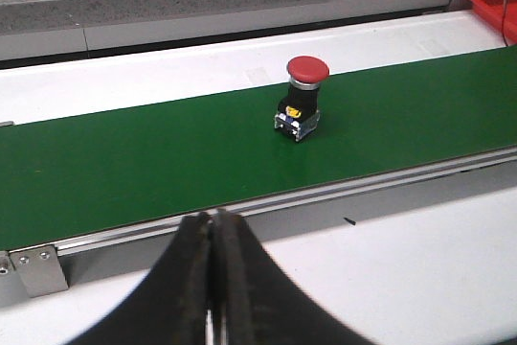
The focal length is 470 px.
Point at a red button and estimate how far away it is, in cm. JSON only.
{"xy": [309, 70], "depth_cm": 42.1}
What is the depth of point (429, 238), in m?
0.463
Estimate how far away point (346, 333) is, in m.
0.068
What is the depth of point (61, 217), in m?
0.391
